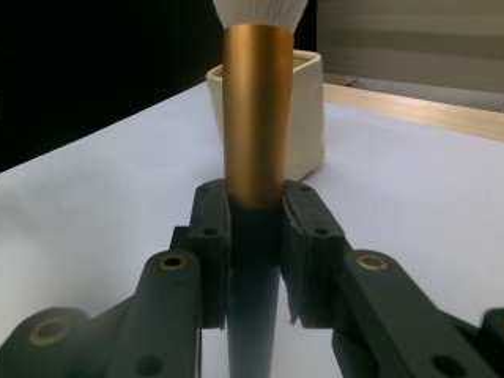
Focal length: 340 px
The camera is separated from the gold ferrule by 7.4 cm.
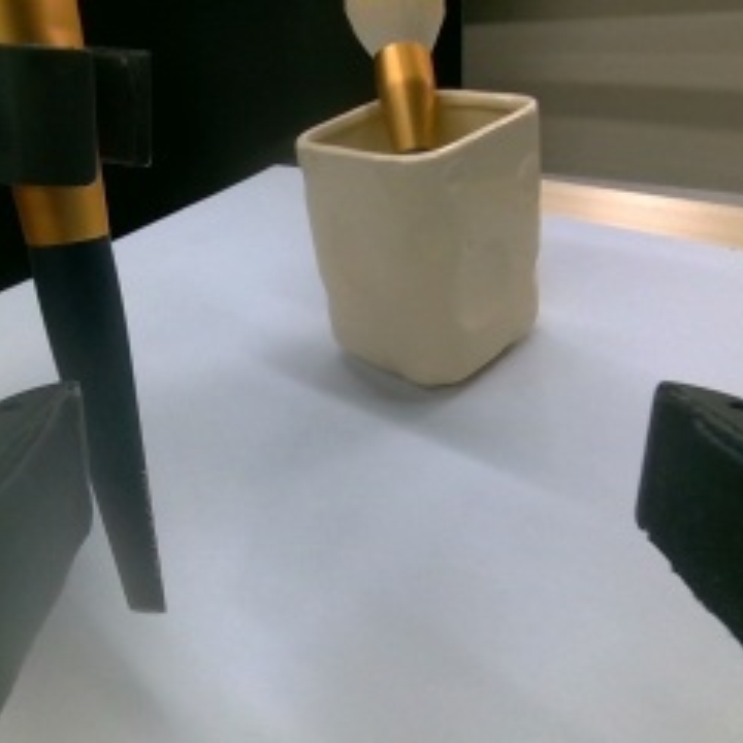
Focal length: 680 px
The camera is separated from the cream square cup by 25.0 cm.
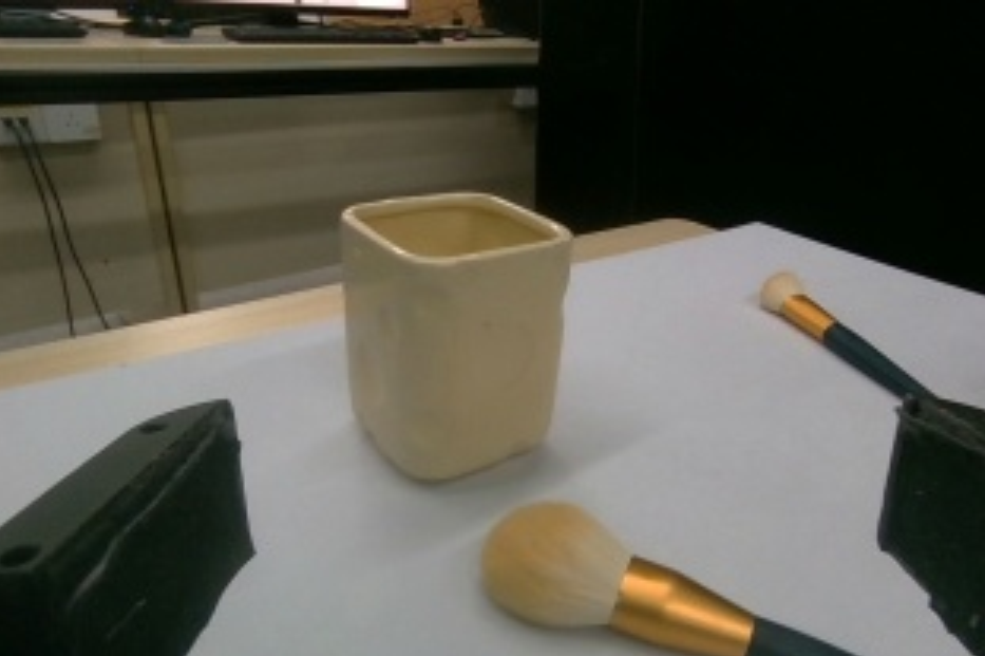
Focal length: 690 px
The camera is separated from the beige cup by 27.6 cm.
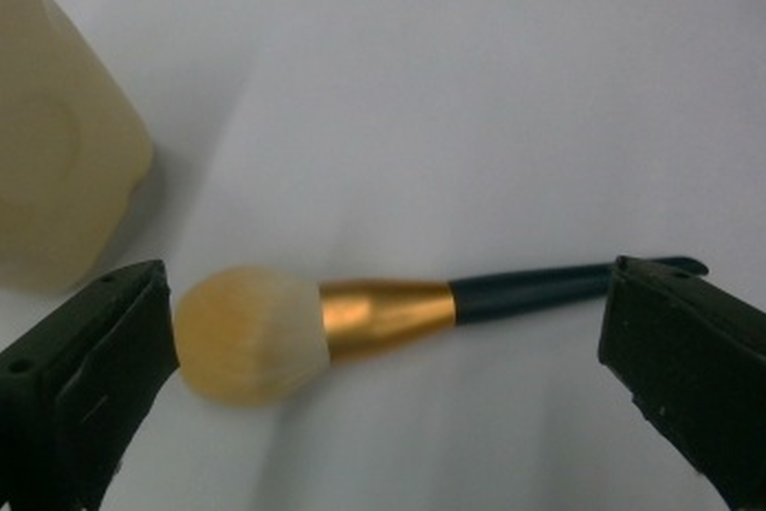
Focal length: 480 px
The camera is separated from the gold ferrule by 16.0 cm.
